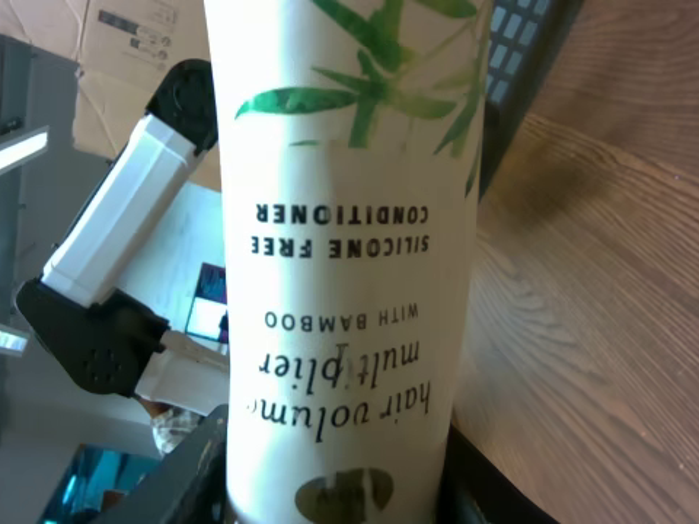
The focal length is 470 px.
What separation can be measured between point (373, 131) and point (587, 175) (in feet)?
1.586

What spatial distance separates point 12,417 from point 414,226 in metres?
5.300

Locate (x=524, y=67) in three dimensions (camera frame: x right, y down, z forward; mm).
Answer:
(222, -247, 603)

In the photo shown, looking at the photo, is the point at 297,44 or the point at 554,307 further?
the point at 554,307

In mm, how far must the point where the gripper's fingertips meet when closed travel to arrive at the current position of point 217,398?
401

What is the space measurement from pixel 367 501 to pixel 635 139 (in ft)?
1.529

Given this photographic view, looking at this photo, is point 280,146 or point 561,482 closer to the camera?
point 280,146

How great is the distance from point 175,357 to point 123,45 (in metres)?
0.633

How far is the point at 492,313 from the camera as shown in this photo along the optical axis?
1.879 ft

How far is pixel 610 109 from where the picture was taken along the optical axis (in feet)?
1.569

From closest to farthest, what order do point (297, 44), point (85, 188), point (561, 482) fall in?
point (297, 44) < point (561, 482) < point (85, 188)

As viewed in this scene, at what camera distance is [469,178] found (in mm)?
76

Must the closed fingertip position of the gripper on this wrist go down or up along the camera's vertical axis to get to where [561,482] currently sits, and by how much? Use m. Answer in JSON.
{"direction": "down", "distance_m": 0.147}

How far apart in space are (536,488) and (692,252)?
232 mm

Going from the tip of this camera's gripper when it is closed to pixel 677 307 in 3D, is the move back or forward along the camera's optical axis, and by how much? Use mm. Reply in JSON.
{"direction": "forward", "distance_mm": 248}

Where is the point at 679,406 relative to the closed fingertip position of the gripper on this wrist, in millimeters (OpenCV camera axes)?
(223, 62, 225)

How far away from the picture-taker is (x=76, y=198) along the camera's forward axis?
11.623 ft

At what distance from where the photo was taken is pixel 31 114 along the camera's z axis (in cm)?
318.4

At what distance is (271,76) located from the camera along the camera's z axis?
0.065 metres

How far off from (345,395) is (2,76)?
3.643 meters

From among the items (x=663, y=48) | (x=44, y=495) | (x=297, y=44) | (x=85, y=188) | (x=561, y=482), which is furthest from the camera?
(x=44, y=495)

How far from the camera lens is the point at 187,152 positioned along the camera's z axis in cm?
39.8

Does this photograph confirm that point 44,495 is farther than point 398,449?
Yes

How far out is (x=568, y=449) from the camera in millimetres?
397

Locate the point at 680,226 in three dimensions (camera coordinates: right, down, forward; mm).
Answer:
(248, -27, 360)

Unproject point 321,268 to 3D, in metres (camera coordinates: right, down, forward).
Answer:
(-0.004, 0.001, 0.067)

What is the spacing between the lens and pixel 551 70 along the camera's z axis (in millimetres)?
617
